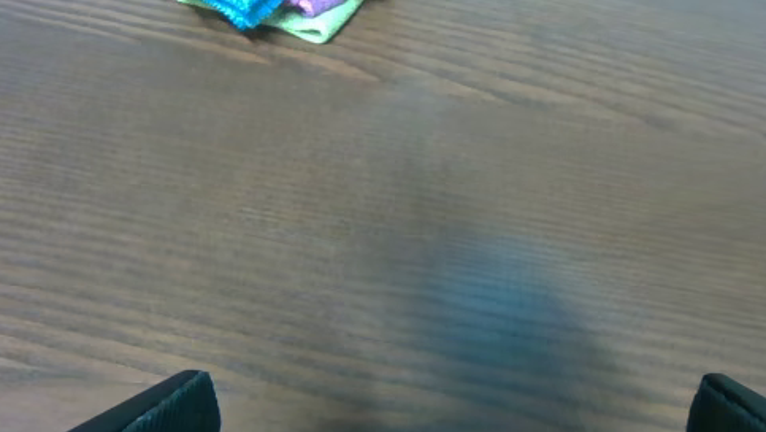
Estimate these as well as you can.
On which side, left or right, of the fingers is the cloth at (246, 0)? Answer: left
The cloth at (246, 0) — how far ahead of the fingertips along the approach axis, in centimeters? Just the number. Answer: 21.4
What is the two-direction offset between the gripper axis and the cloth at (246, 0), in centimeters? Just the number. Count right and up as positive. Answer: -10.4, 5.6
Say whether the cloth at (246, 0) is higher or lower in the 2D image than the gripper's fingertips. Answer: higher
